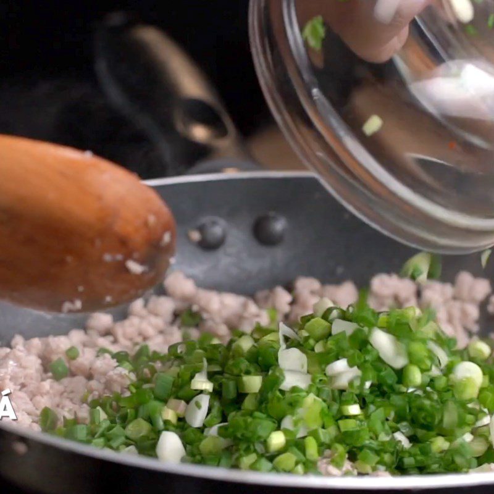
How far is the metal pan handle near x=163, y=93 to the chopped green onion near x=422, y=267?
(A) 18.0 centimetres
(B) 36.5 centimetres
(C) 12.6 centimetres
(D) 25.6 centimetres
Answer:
C
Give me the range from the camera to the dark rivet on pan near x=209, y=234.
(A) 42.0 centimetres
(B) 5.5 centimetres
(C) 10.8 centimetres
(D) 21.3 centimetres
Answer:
A
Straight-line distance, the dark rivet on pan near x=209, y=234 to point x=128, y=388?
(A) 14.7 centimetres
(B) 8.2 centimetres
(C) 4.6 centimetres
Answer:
B
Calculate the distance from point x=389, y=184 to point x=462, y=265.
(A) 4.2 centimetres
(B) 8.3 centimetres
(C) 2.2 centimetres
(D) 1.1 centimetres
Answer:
B
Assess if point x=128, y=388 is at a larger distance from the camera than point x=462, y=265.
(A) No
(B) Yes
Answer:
A
